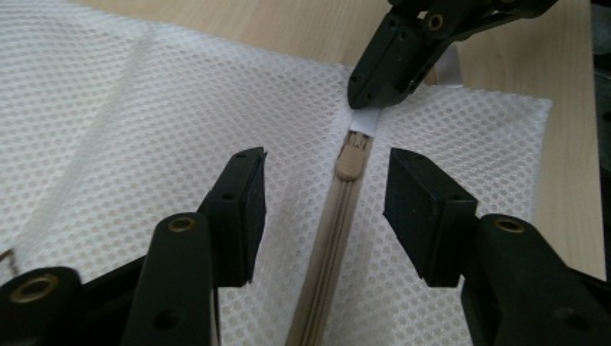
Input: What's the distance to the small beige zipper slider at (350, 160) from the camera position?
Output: 14.0 cm
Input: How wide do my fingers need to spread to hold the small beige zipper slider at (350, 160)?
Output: 1.1 cm
